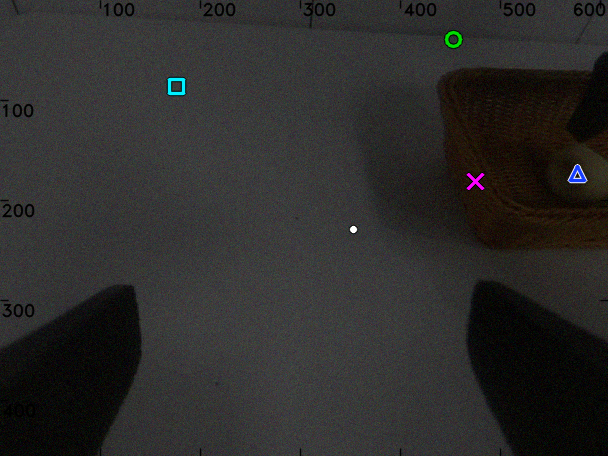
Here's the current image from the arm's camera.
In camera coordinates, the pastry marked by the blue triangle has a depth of 459 millimetres.
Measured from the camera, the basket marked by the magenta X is 412 millimetres away.
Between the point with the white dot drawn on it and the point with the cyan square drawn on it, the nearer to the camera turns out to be the point with the white dot drawn on it.
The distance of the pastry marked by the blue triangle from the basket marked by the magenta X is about 120 millimetres.
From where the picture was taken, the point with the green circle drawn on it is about 700 millimetres away.
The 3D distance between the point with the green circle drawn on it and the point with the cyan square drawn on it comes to 394 millimetres.
